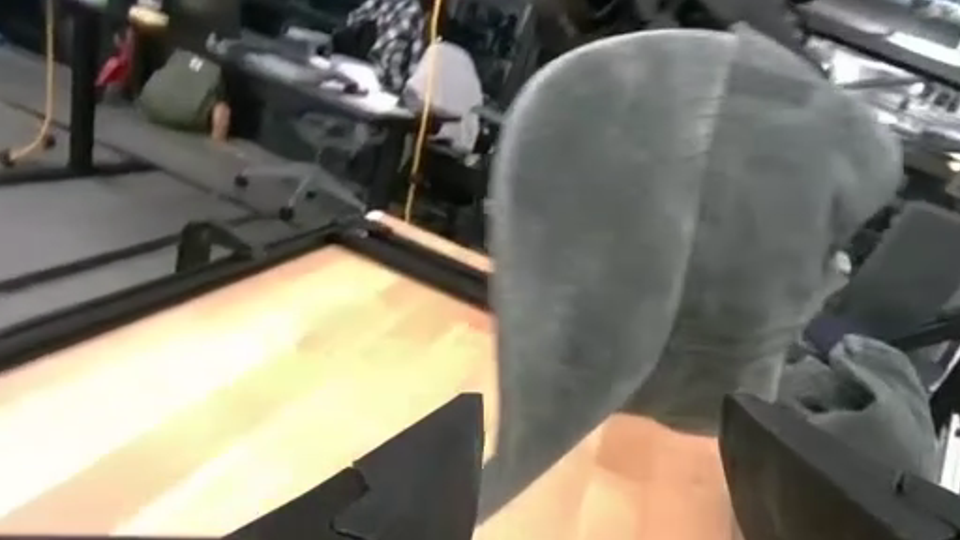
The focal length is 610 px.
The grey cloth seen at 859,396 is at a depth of 426 millimeters.
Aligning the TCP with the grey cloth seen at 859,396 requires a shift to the right.
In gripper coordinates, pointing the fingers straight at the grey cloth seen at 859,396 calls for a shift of 218 millimeters to the right and 142 millimeters down.
